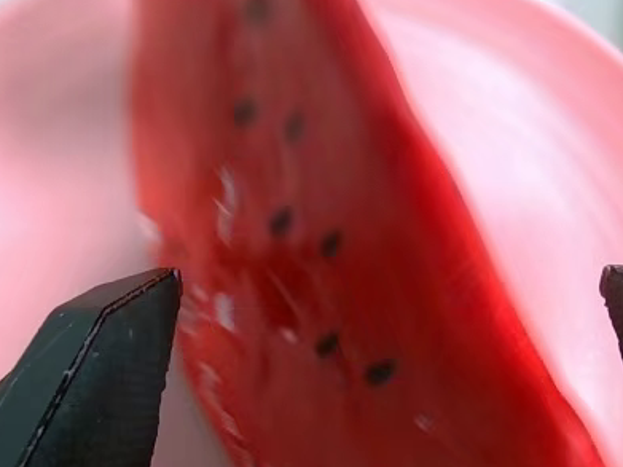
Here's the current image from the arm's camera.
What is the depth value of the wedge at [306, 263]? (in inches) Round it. 4 inches
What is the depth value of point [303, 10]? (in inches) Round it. 3 inches
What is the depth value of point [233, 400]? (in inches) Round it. 4 inches
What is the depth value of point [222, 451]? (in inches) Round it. 5 inches
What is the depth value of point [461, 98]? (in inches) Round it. 7 inches
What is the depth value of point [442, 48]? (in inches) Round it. 7 inches
